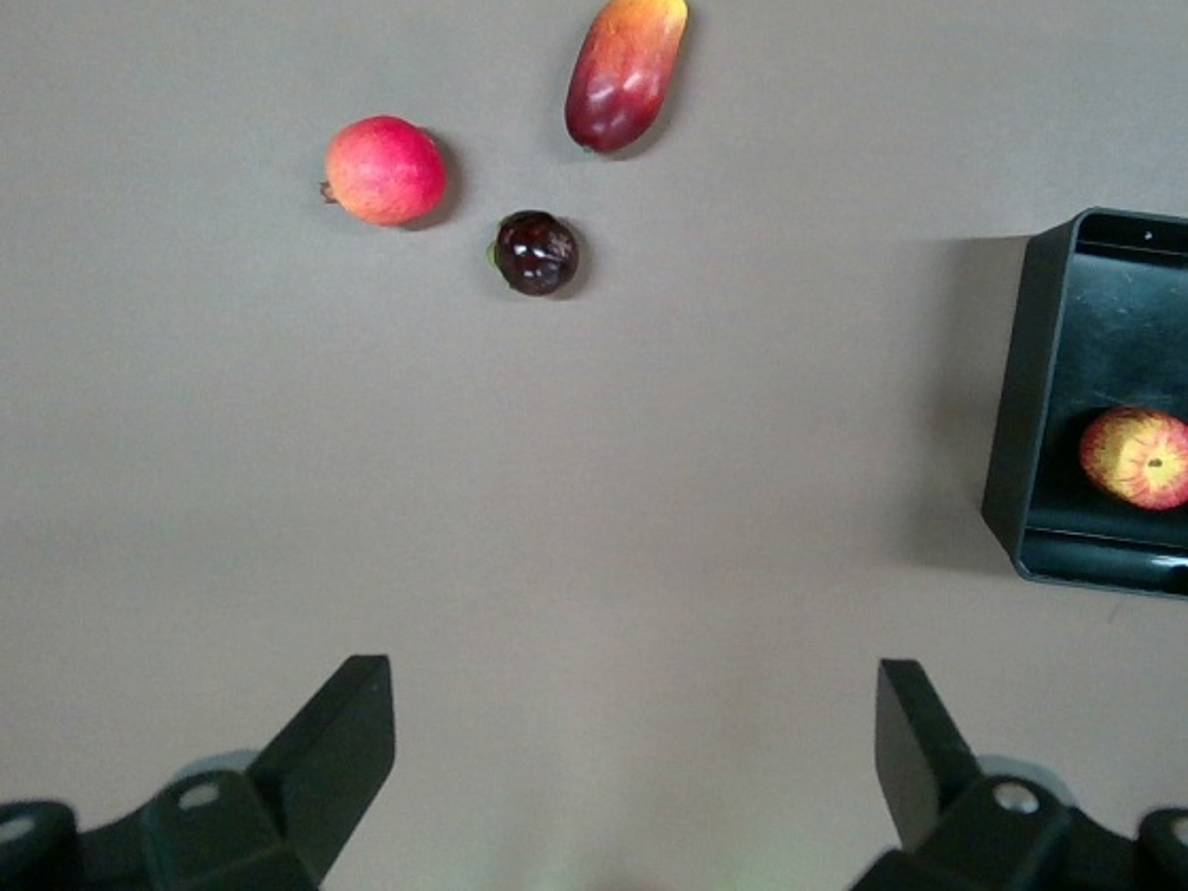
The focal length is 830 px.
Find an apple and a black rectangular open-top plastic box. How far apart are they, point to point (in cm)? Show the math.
Apple: pixel (1142, 455), depth: about 55.5 cm
Black rectangular open-top plastic box: pixel (1133, 317), depth: about 60.9 cm
Gap in the image plane: about 10.1 cm
Depth gap = 60.9 - 55.5 = 5.4 cm
Straight-line distance = sqrt(gap in the image plane^2 + depth gap^2) = sqrt(10.1^2 + 5.4^2) = 11.5 cm
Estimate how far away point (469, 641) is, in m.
0.667
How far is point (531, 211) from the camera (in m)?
0.585
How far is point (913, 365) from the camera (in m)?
0.623
